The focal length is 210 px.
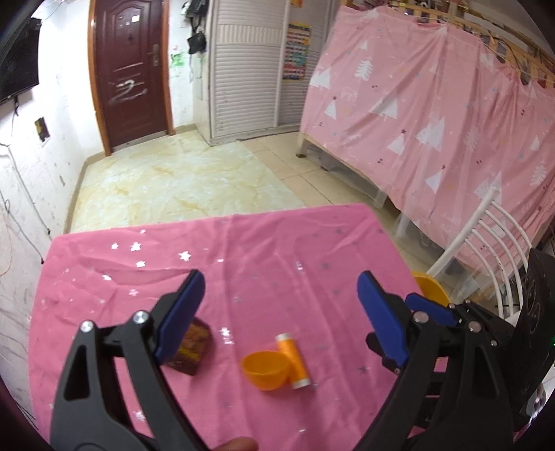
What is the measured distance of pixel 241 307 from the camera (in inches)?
8.44

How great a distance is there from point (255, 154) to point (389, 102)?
1.281 meters

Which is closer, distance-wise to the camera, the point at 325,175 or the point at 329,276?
the point at 329,276

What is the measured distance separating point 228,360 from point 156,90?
8.461 feet

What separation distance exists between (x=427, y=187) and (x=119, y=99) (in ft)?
9.475

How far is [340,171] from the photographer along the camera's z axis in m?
1.780

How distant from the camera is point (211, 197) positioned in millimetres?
1478

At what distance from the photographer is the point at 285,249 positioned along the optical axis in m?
0.277

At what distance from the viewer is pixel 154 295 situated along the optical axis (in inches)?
8.08

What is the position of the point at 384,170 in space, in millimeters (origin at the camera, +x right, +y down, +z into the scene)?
(704, -330, 1298)

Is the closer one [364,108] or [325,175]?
[364,108]

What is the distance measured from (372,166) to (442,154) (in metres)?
0.522

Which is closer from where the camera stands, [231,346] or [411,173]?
[231,346]

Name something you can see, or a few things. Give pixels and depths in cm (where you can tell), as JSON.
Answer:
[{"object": "orange thread spool", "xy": [295, 361]}, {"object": "large orange-yellow container", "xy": [430, 288], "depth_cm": 38.9}, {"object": "crumpled brown snack wrapper", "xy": [194, 350], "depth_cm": 15.7}, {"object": "small orange bowl", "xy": [265, 369], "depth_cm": 14.9}, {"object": "pink star-print cloth", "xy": [278, 243], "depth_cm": 28.2}]

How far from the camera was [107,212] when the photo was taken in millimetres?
1246

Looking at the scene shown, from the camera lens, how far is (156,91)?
5.738 feet

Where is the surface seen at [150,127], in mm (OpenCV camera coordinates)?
(-1521, -1067, 1987)

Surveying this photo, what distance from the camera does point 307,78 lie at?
6.869 ft
